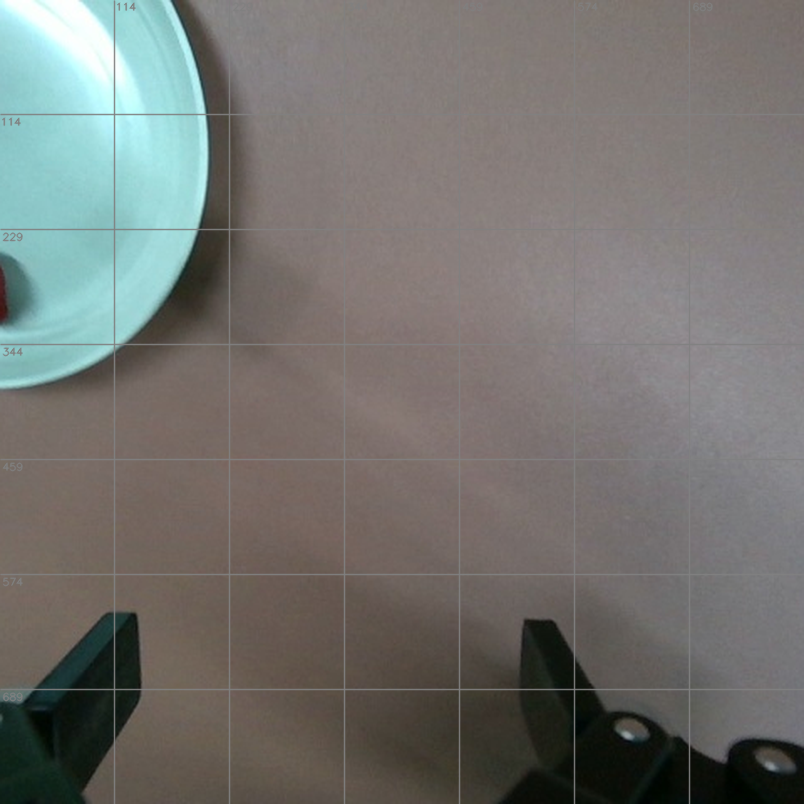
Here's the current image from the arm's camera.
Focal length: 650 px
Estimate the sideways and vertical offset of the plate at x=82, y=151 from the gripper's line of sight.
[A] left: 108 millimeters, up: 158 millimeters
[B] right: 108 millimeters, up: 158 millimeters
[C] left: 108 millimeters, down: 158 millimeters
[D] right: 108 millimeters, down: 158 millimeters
[A]
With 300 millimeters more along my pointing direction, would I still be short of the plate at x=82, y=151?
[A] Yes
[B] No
[B]
